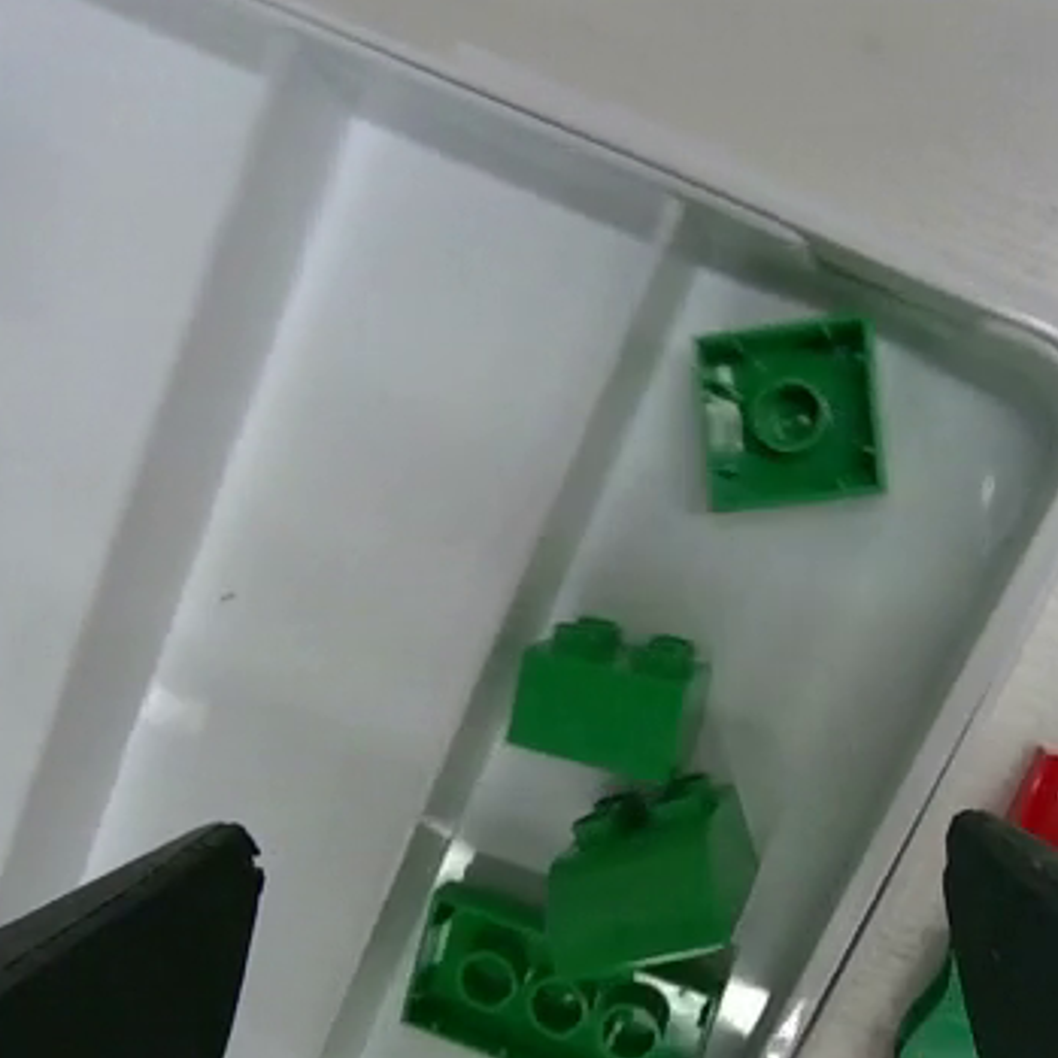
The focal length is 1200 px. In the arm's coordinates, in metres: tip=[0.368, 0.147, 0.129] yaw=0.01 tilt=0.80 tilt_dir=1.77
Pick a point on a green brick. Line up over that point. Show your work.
Green brick: pixel (610, 704)
Spot straight below the gripper: (687, 757)
Offset right in the picture ≈ -0.013 m
Offset up in the picture ≈ 0.010 m
Picture right, in the arm's axes = (cos(yaw), sin(yaw)) = (cos(0.01), sin(0.01)) = (1.000, 0.010)
Picture up, in the arm's axes = (-sin(yaw), cos(yaw)) = (-0.010, 1.000)
Move = offset right × picture right + offset up × picture up = -0.013 × (1.000, 0.010) + 0.010 × (-0.010, 1.000) = (-0.013, 0.010) m
New position = tip + move = (0.368, 0.147) + (-0.013, 0.010) = (0.355, 0.157) m
Distance to move = √((-0.013)² + 0.010²) = 0.016 m
Lined up before the move (within 0.02 m)? 0.016 < 0.02, so yes
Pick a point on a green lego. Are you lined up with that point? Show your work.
Green lego: pixel (792, 431)
Spot straight below the gripper: (687, 757)
Offset right in the picture ≈ 0.020 m
Offset up in the picture ≈ 0.060 m
Picture right, in the arm's axes = (cos(yaw), sin(yaw)) = (cos(0.01), sin(0.01)) = (1.000, 0.010)
Picture up, in the arm's axes = (-sin(yaw), cos(yaw)) = (-0.010, 1.000)
Move = offset right × picture right + offset up × picture up = 0.020 × (1.000, 0.010) + 0.060 × (-0.010, 1.000) = (0.019, 0.060) m
New position = tip + move = (0.368, 0.147) + (0.019, 0.060) = (0.387, 0.207) m
Distance to move = √(0.019² + 0.060²) = 0.063 m
Lined up (within 0.02 m)? 0.063 ≥ 0.02, so no
